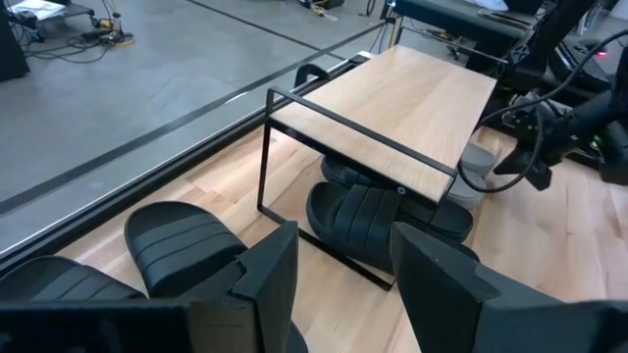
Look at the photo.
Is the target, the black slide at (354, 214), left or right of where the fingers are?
From what I can see, right.

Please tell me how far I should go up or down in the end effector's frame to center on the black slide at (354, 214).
Move the gripper 12.2 cm down.

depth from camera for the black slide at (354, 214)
Approximately 40.2 cm.

